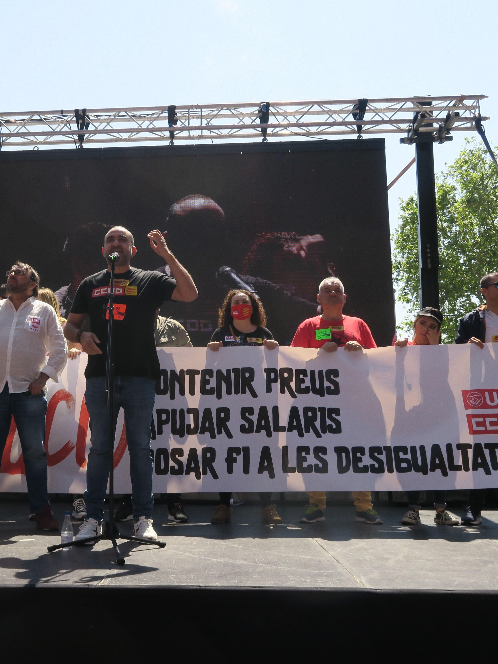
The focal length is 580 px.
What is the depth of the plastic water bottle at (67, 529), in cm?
304.7
